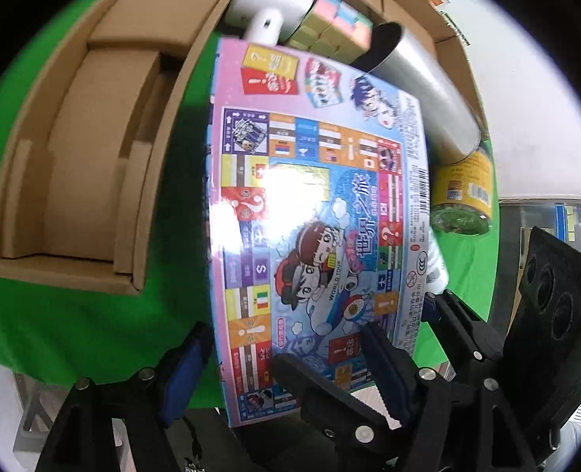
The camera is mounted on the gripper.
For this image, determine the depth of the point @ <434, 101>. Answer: 15.8 cm
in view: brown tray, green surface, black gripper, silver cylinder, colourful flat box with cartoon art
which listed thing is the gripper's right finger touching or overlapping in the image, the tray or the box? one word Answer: box
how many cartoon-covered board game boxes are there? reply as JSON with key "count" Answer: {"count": 1}
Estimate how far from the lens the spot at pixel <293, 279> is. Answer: 9.2 cm
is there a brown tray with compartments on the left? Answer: yes, brown compartment tray
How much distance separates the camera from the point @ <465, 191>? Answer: 19.4 cm
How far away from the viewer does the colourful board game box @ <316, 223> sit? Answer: 9.3 cm
